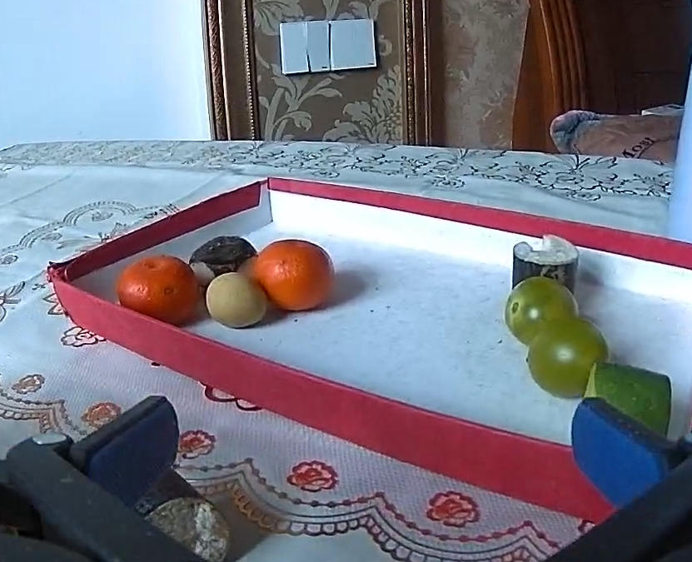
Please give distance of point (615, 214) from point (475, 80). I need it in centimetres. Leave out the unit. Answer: 85.4
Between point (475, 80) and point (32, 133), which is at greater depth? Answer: point (475, 80)
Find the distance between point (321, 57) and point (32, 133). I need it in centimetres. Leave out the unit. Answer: 54.1
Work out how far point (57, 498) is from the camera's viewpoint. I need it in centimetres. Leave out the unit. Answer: 7.1
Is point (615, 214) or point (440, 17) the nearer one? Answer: point (615, 214)
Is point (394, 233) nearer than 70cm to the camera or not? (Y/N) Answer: Y
